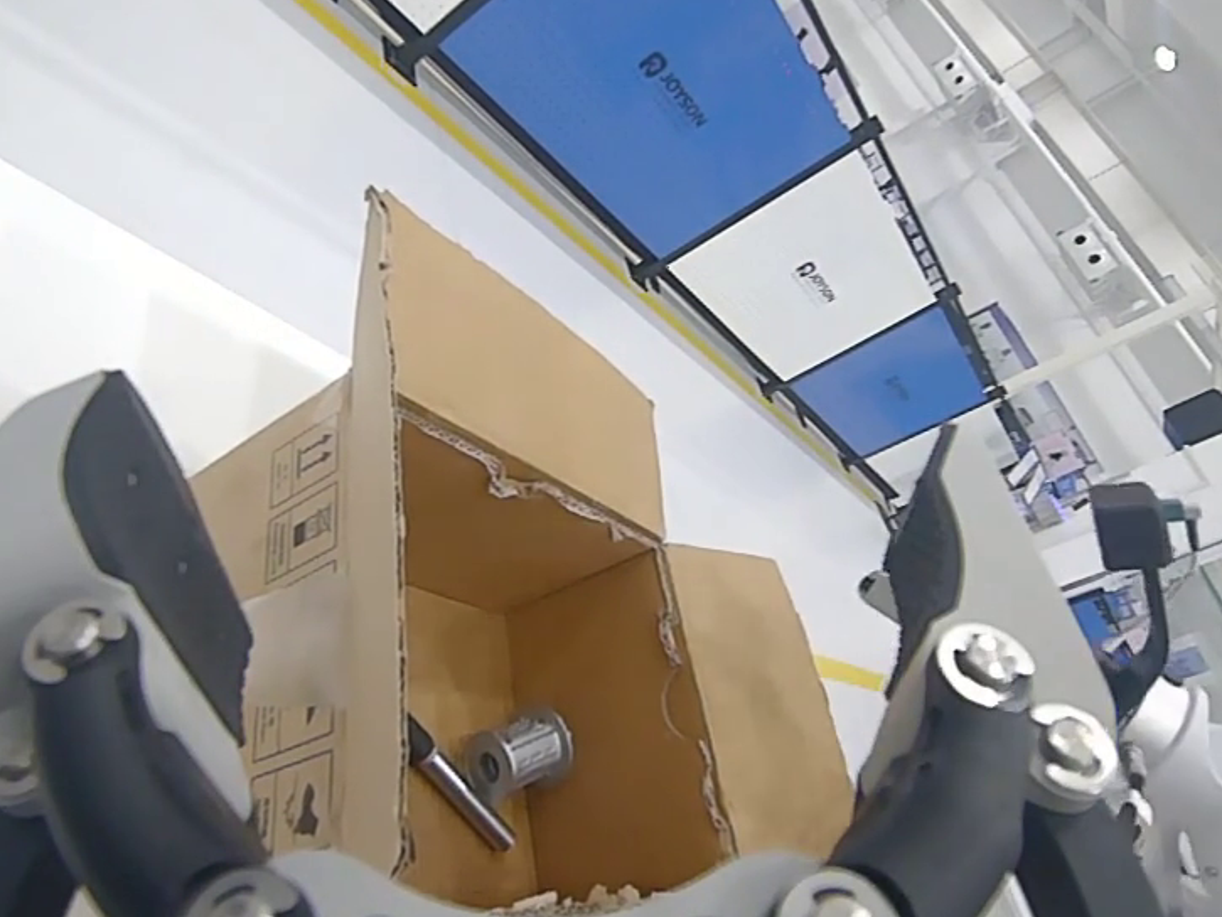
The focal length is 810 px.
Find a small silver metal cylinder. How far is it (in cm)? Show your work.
Pixel: (514, 756)
Opposite edges: (465, 774), (570, 735)
Size in the image = √((570 - 465)² + (774 - 735)²) = 112 px
Actual size ≈ 7.6 cm
Depth = focal length · actual size / size in the image = 810 · 7.6 / 112 = 55.0 cm
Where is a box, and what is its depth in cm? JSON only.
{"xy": [447, 526], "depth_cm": 52.4}
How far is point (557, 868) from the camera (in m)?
0.540
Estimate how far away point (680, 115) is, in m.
2.809
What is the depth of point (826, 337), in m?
3.875
